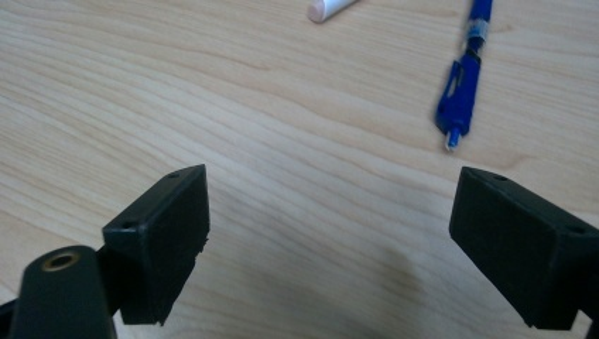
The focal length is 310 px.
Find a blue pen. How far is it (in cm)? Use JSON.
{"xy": [464, 85], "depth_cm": 15.0}
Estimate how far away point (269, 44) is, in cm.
17.9
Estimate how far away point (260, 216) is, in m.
0.126
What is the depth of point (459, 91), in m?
0.148
